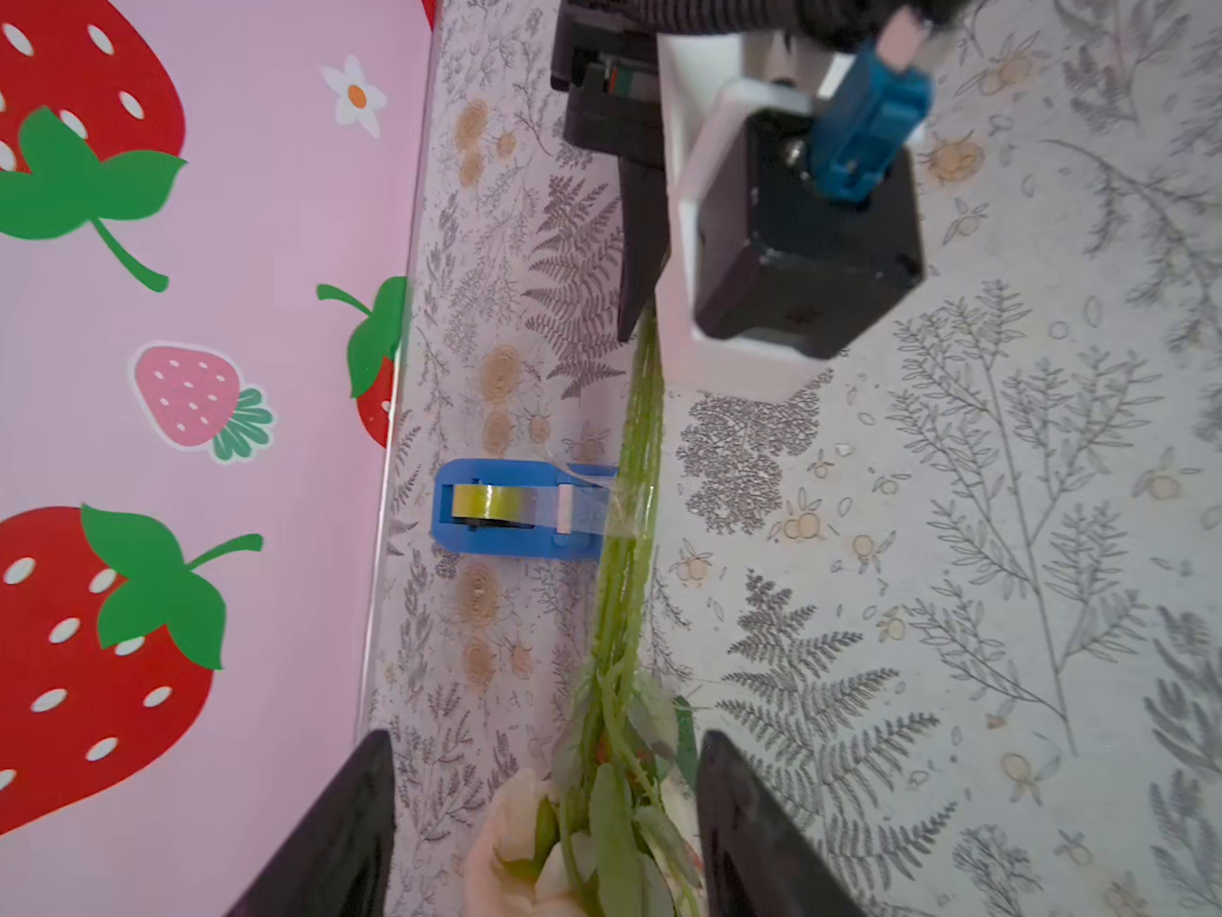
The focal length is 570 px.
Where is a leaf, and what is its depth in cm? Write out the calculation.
Location: (134, 181)
Edge pixels: (137, 151), (137, 218)
Span in the image = 218 − 151 = 67 px
Physical span ≈ 4.1 cm
Depth = focal length × physical span / span in the image = 570 × 4.1 / 67 = 34.9 cm
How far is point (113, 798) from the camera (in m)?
0.321
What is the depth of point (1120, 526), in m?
0.203
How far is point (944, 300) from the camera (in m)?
0.245
